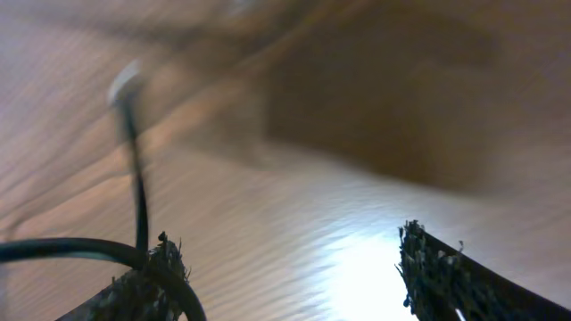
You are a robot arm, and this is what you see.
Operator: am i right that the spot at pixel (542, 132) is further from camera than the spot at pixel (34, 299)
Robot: no
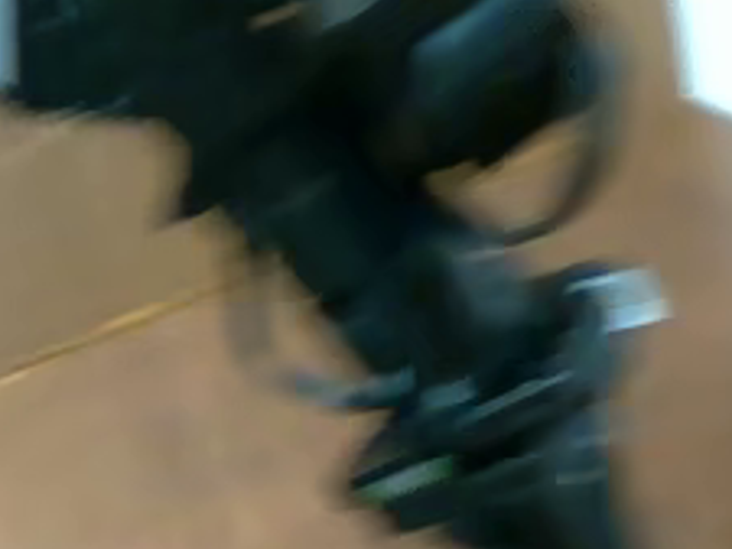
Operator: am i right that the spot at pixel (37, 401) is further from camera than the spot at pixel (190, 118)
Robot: yes
